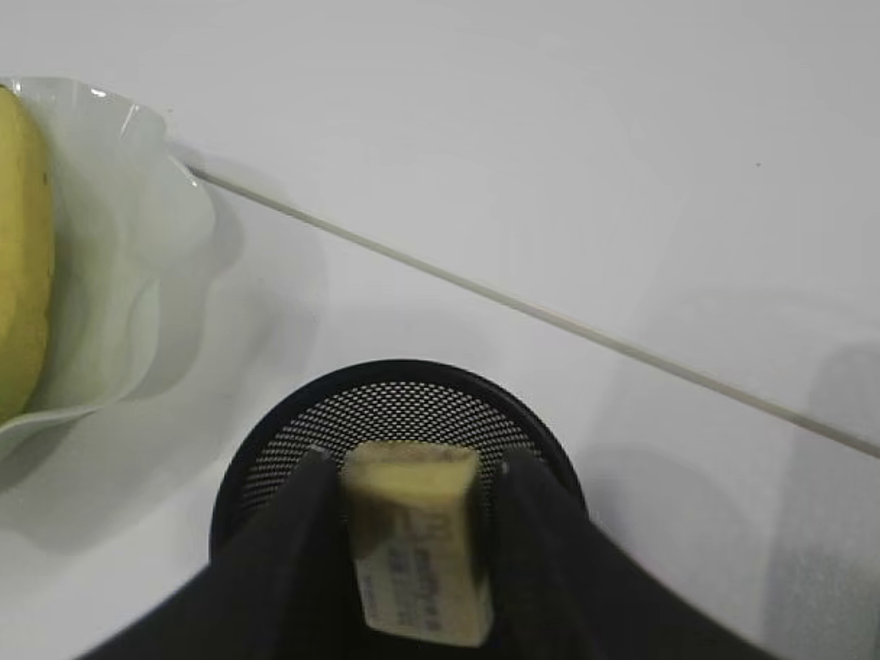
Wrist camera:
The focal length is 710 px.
How far are the fingers' ends from the yellowish eraser at <411, 492> in cm?
Answer: 1.4 centimetres.
